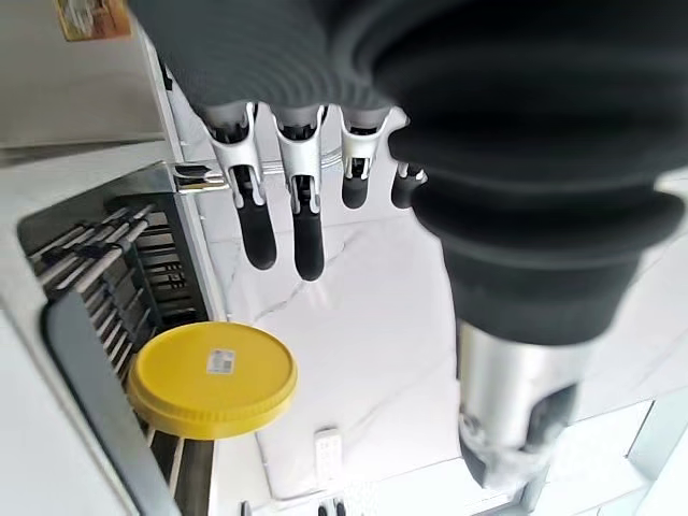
Is pixel (319, 251) nearer than 20 cm to the camera or not? True or false?
True.
Is pixel (161, 398) nearer than 20 cm to the camera or not? True or false?
False.
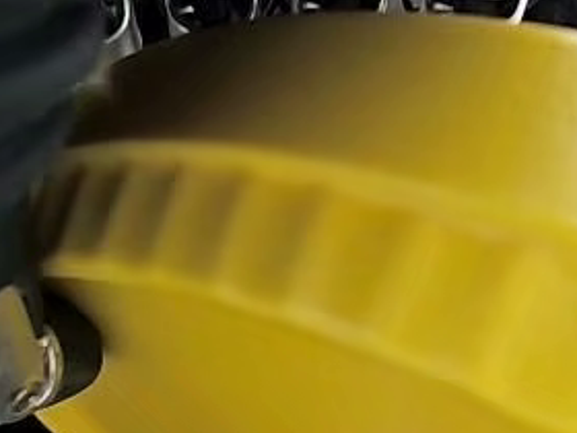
Is pixel (254, 205) nearer than 10 cm to the camera or not? True or false?
True.
Is pixel (419, 229) nearer than 3.1 cm to the camera or not? True or false?
False.
